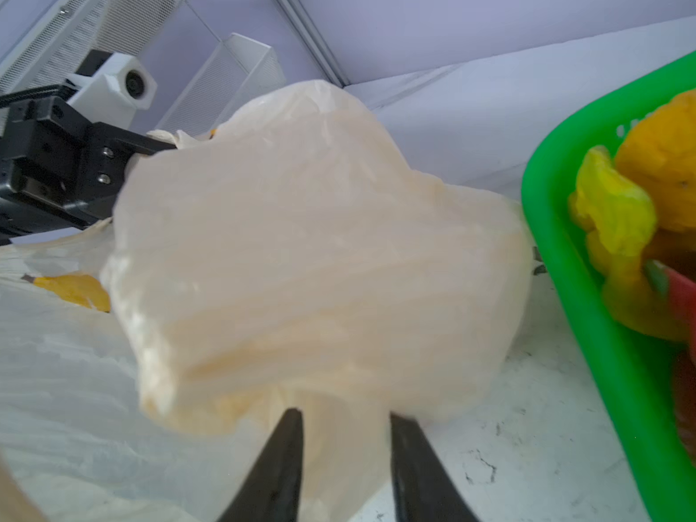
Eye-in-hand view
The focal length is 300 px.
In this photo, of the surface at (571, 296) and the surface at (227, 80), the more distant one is the surface at (227, 80).
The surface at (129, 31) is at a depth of 36.9 centimeters.
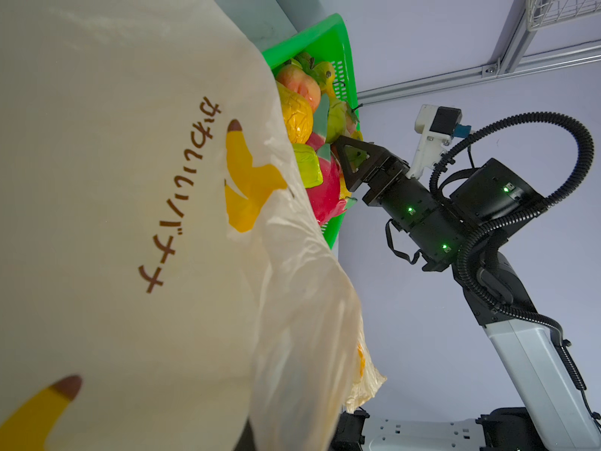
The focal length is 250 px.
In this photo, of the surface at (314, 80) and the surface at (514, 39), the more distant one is the surface at (514, 39).
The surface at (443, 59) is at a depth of 62.3 centimeters.
